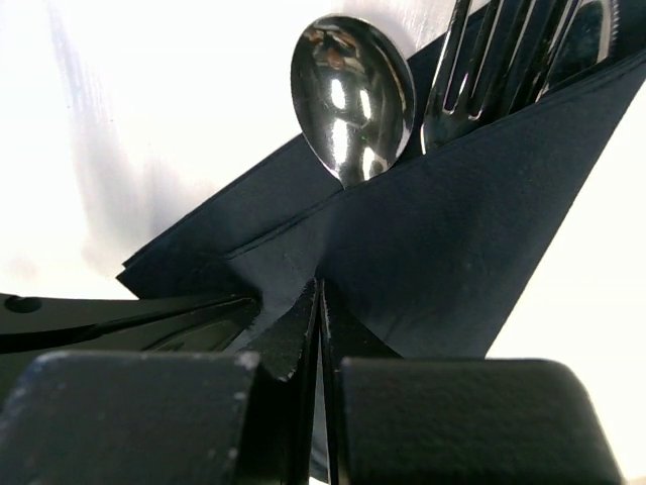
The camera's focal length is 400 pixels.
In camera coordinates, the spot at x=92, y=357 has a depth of 3.4 cm.
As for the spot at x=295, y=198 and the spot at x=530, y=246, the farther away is the spot at x=295, y=198.
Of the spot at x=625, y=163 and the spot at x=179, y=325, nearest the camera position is the spot at x=625, y=163.
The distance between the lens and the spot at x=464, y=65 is 10.6 cm.
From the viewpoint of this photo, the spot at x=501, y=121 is 10.6 cm away.
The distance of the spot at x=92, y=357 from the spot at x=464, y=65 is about 10.9 cm.
